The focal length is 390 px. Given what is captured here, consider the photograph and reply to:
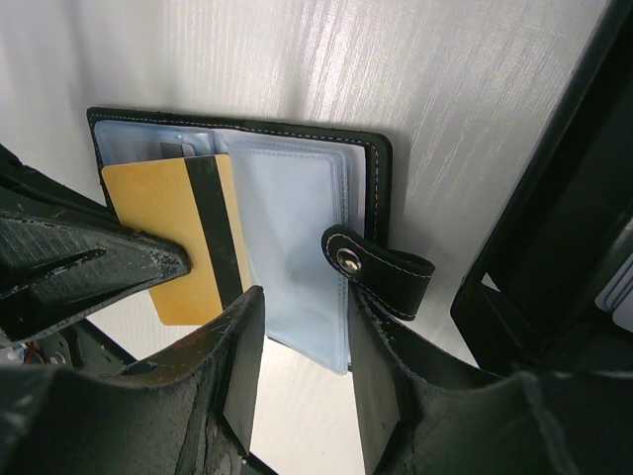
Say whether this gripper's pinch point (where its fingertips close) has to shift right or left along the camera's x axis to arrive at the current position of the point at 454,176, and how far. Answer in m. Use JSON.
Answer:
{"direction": "right", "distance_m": 0.045}

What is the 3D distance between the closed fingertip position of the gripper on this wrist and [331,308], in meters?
0.01

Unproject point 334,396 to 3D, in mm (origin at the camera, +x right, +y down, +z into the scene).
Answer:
(9, 75, 187)

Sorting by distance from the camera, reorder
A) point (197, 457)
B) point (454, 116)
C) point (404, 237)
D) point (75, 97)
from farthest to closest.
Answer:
1. point (75, 97)
2. point (404, 237)
3. point (454, 116)
4. point (197, 457)

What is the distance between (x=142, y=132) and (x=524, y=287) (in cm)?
16.0

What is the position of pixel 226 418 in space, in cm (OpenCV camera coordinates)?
(-1.8, 3.6, 7.7)

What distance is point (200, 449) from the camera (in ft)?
0.20

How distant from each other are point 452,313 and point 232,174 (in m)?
0.10

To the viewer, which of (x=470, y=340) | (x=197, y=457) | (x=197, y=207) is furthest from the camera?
(x=197, y=207)

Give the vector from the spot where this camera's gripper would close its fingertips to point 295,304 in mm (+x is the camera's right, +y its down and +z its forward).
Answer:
(-5, 7, 14)

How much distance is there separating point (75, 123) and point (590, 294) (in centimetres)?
23.9

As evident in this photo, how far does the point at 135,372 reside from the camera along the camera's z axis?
0.07 meters

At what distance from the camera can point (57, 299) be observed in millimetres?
170

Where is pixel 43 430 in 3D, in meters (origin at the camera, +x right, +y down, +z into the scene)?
(-0.022, 0.015, 0.031)

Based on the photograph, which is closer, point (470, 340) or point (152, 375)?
point (152, 375)

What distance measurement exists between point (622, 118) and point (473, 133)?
48 mm

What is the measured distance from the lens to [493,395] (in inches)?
1.56

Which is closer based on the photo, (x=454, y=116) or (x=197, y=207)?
(x=454, y=116)

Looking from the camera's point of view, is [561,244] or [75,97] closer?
[561,244]

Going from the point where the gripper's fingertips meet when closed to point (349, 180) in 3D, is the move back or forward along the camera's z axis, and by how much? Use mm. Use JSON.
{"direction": "back", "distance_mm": 22}

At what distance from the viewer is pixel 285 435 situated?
225 mm

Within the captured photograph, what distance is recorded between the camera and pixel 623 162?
6.3 cm

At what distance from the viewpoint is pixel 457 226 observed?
0.12 m

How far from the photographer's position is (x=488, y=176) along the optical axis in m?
0.11

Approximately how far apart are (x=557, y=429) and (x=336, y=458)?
0.20 meters

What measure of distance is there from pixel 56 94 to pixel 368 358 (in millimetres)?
217

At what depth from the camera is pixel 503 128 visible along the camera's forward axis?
105 mm
